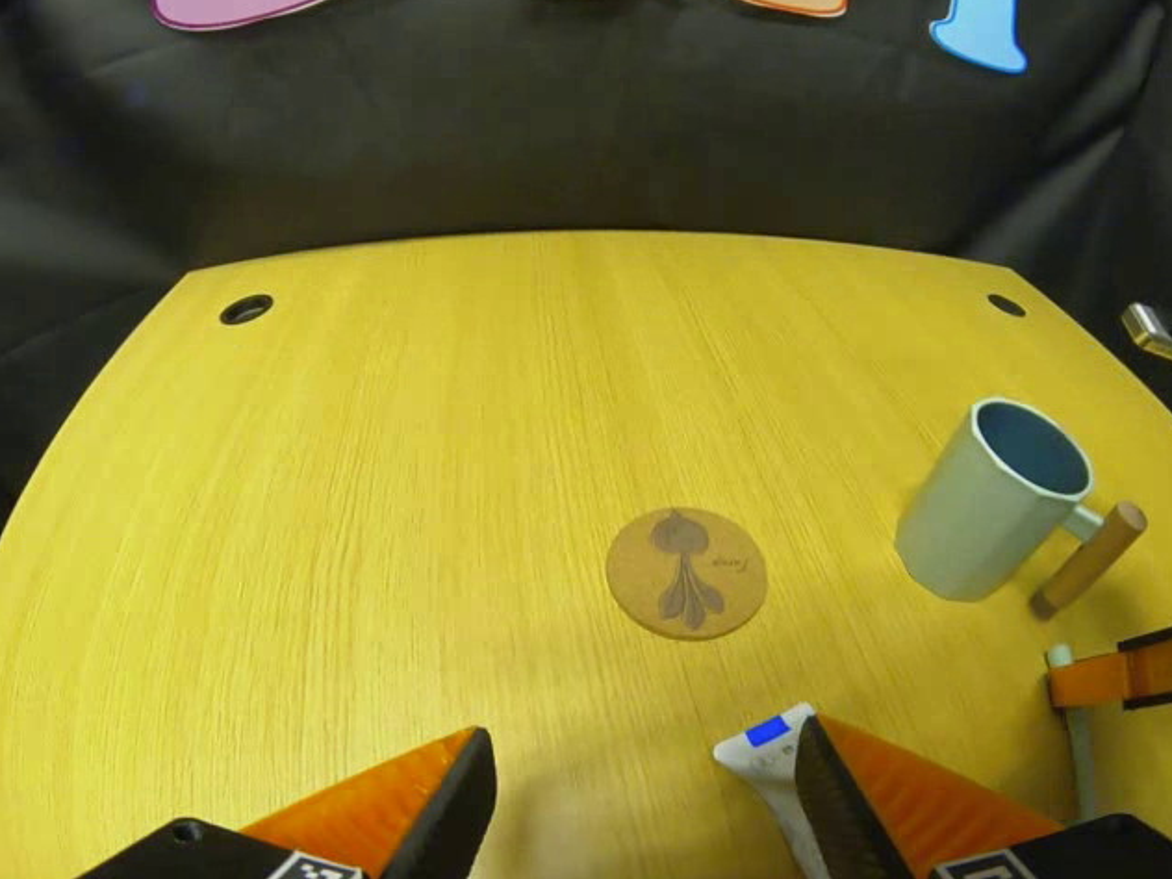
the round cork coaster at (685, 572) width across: 7.3 cm
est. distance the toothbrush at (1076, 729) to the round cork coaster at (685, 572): 21.2 cm
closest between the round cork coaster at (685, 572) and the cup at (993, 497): the cup
